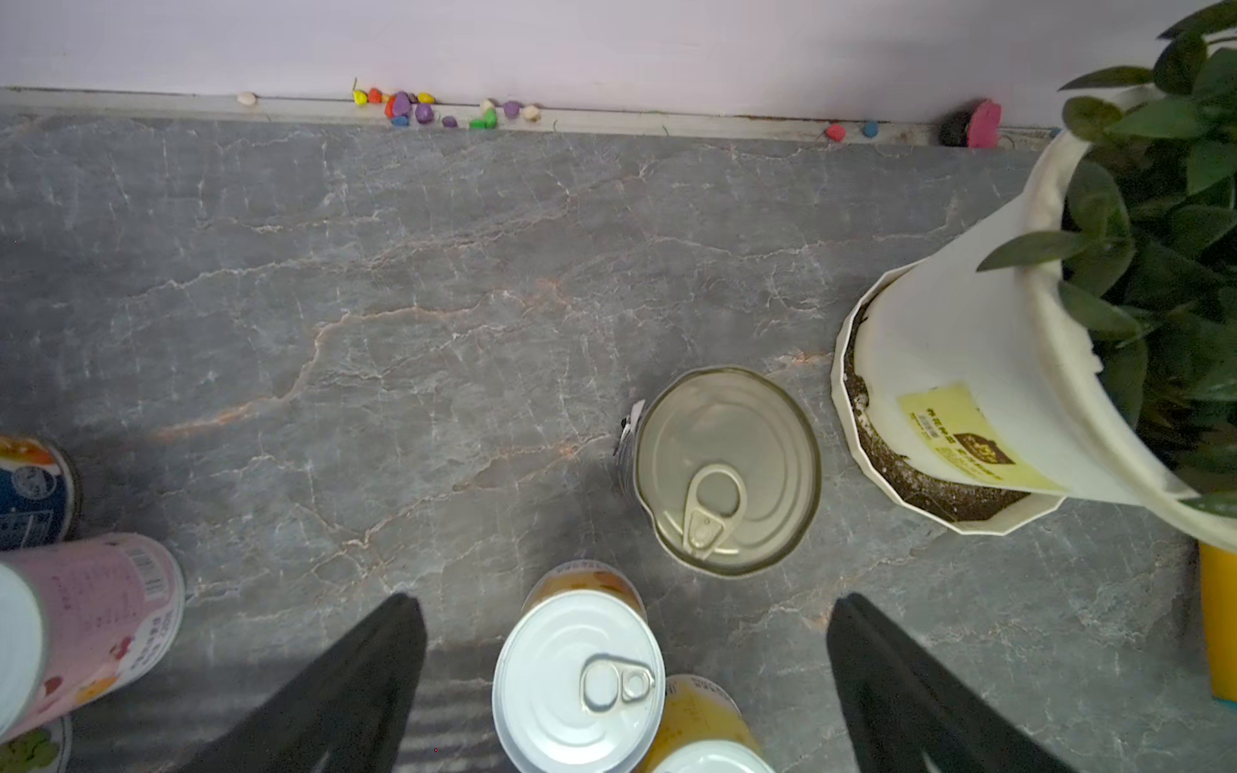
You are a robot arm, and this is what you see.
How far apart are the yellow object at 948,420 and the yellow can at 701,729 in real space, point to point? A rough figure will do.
180 mm
